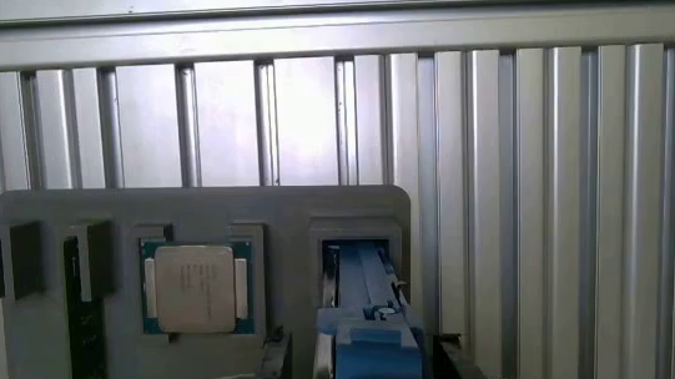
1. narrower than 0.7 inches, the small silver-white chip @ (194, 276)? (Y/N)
N
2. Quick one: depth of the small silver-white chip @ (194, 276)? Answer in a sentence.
In camera coordinates, the small silver-white chip @ (194, 276) has a depth of 229 millimetres.
